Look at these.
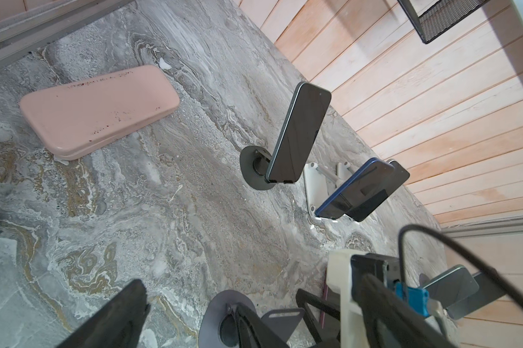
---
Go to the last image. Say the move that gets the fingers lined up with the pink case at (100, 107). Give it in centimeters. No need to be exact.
left 18 cm, up 3 cm
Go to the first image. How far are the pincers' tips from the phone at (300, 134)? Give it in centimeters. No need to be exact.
26 cm
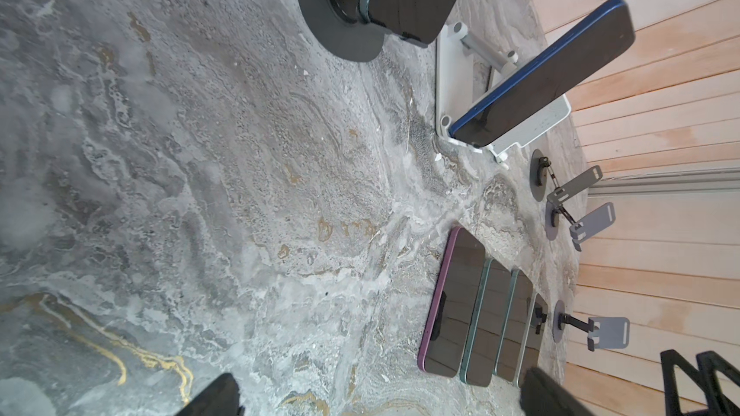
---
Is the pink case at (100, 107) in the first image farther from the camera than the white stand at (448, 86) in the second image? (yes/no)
no
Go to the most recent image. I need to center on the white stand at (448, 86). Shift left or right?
right
